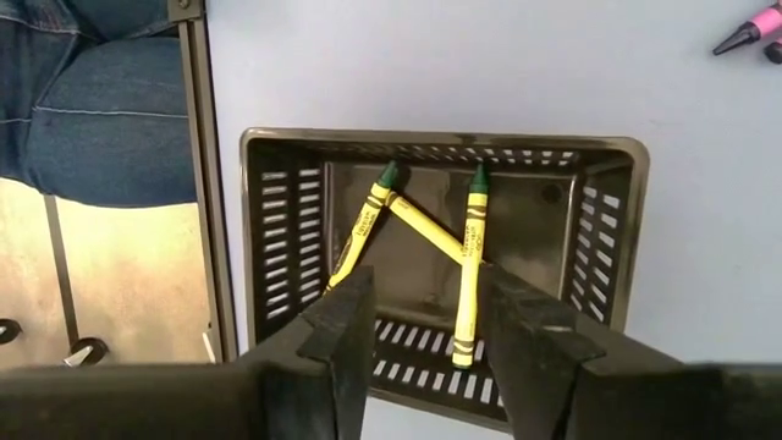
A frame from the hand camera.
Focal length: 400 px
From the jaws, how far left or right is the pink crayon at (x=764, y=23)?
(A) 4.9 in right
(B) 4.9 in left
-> (A) 4.9 in right
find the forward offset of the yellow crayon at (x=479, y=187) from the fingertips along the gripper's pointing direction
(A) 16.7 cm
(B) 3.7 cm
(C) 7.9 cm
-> (C) 7.9 cm
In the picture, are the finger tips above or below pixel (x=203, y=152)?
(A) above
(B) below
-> (B) below
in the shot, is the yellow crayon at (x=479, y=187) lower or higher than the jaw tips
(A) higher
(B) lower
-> (A) higher
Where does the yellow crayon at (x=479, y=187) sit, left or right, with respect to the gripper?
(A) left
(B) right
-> (B) right
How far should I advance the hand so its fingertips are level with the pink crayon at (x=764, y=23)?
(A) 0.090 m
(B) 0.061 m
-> (B) 0.061 m
